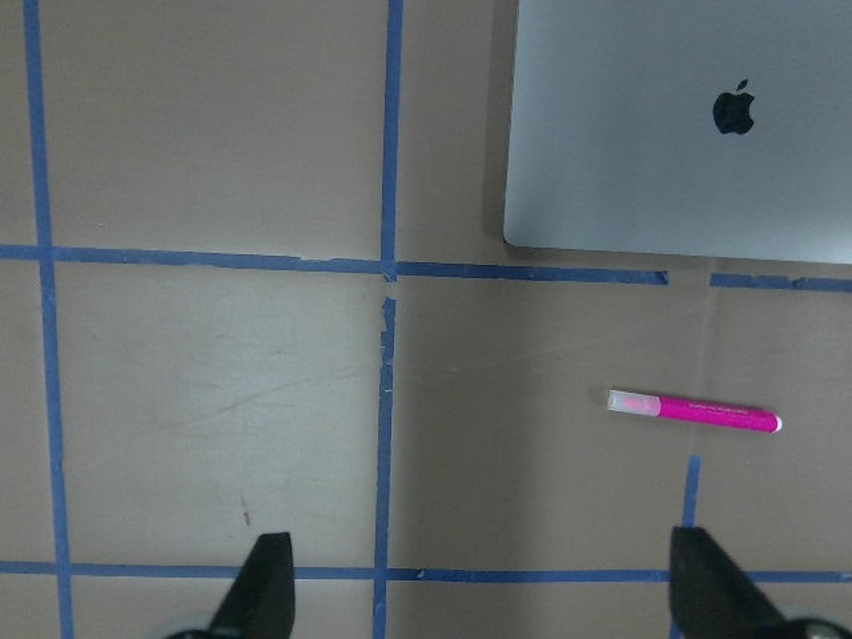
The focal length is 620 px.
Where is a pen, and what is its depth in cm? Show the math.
Location: (691, 410)
Opposite edges: (607, 399), (781, 423)
Apparent size = √((781 - 607)² + (423 - 399)²) = 176 px
True size ≈ 13.7 cm
Distance from the camera = focal length · true size / apparent size = 620 · 13.7 / 176 = 48.3 cm
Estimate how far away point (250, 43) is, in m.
0.417
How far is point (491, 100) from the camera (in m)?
0.430
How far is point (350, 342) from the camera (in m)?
0.452
